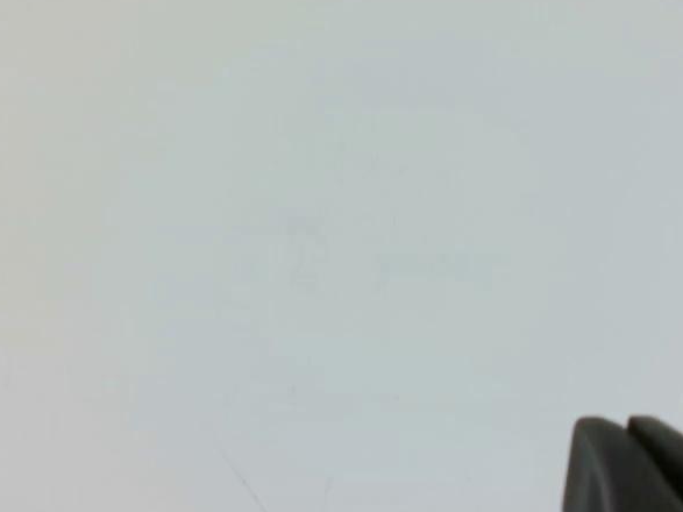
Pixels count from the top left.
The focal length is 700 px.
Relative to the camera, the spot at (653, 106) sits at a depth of 23 inches.
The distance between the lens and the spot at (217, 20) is 25 inches.
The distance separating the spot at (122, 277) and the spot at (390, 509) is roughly 13 inches.
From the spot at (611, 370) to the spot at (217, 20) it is 18 inches.
